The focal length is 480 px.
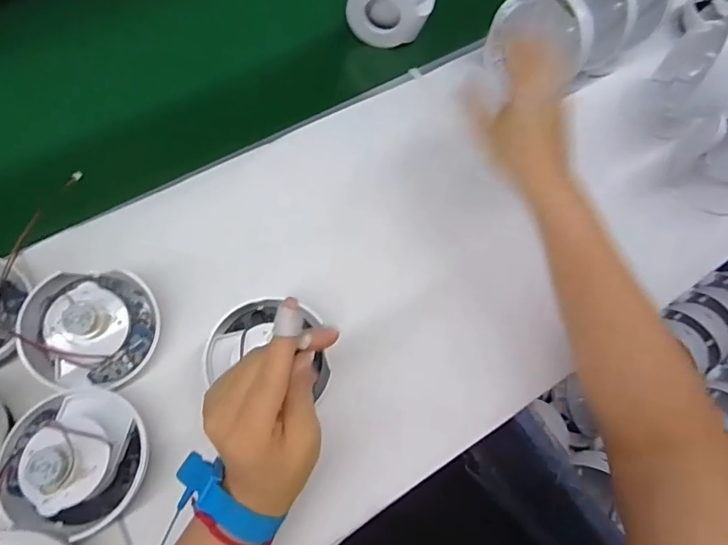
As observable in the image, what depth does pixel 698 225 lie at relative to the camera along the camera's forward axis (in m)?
0.56

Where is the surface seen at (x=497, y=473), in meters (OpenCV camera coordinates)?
(0.184, 0.278, 0.672)

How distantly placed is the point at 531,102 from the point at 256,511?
37.5cm

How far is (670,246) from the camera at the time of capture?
1.838ft

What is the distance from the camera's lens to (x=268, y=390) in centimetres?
26.0

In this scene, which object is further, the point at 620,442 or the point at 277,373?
the point at 620,442

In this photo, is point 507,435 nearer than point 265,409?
No

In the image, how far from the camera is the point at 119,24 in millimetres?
762

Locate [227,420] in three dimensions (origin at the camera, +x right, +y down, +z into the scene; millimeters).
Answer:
(-77, 83, 272)

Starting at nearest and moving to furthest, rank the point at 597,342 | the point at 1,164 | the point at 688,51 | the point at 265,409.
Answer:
the point at 265,409 → the point at 597,342 → the point at 688,51 → the point at 1,164

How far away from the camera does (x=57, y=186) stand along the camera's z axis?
0.84 meters

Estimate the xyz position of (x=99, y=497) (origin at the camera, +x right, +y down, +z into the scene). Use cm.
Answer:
(-21.0, 17.7, 38.1)

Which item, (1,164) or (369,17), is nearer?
(369,17)

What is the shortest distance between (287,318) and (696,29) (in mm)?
592

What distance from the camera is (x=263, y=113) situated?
679 mm

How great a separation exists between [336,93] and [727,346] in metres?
0.72

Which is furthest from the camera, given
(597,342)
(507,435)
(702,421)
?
(507,435)

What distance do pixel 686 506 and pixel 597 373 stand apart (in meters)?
0.10

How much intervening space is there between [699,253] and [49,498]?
675 mm

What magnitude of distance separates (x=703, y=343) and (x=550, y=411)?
0.27 m

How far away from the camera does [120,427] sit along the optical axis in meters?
0.38

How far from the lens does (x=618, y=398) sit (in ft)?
1.22

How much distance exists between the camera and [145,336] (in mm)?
413
